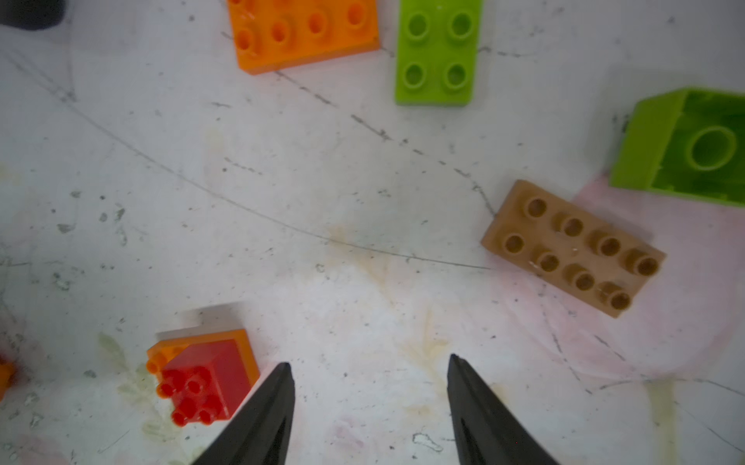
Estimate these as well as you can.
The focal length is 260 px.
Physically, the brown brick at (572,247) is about 6.7 cm in length.
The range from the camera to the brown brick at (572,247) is 11.2 cm.
